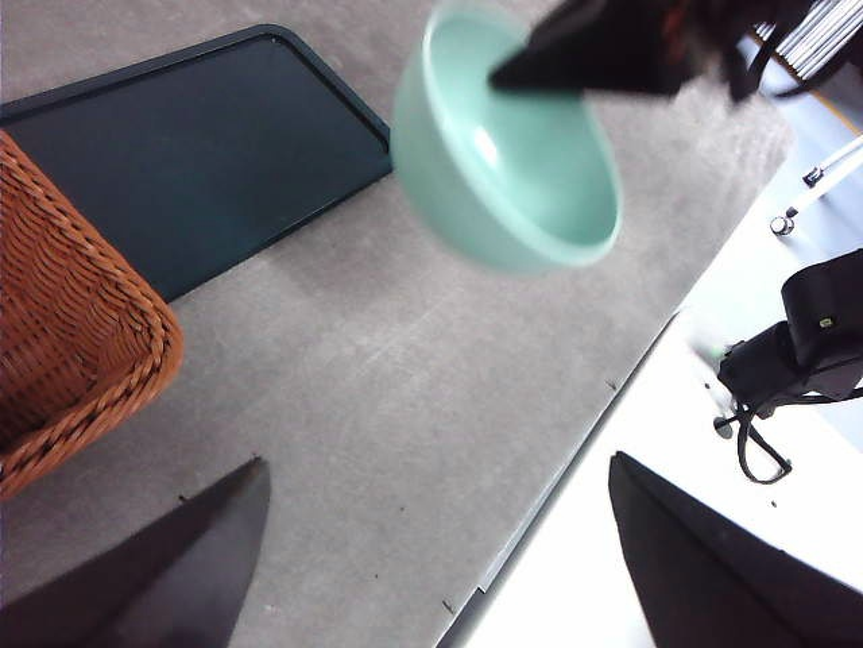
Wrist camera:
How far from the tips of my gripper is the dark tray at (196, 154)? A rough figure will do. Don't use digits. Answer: thirty-seven centimetres
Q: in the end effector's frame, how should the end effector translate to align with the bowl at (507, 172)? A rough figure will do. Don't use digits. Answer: four centimetres to the right, then three centimetres up
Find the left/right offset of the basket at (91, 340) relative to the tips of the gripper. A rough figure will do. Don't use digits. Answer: eighteen centimetres to the left
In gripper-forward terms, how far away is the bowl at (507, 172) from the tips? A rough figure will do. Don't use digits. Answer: twenty-eight centimetres
